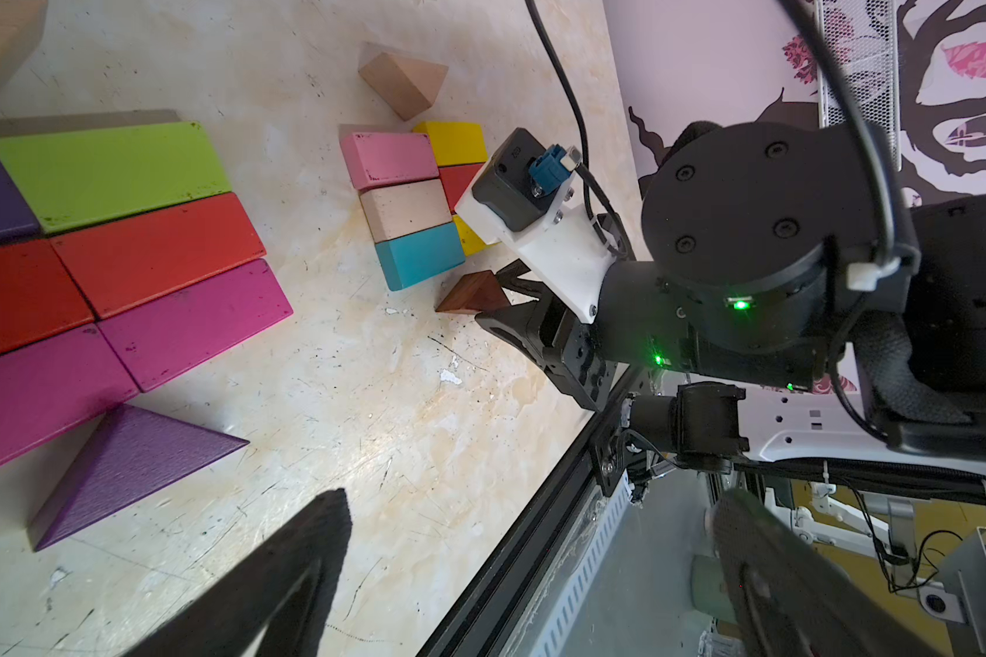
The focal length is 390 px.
estimated width of the teal wooden block near (420,254): 0.03 meters
the green block near (93,177) depth: 0.14 meters
